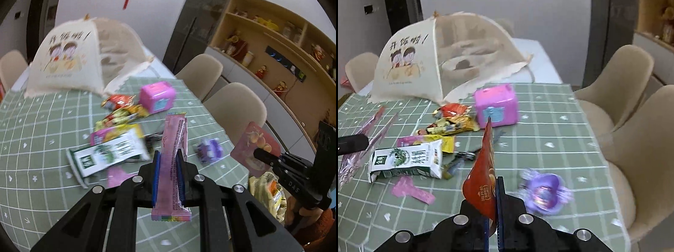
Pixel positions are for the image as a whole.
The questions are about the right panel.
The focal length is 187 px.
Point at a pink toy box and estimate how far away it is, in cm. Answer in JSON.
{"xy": [496, 107], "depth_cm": 39.2}
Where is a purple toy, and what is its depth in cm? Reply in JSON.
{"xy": [543, 190], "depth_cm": 27.1}
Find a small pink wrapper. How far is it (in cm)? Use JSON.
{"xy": [413, 190], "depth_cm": 31.8}
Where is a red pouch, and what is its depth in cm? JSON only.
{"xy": [484, 178], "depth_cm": 8.5}
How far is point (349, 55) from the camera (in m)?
1.884
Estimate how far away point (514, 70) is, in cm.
65.0
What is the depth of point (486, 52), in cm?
70.6
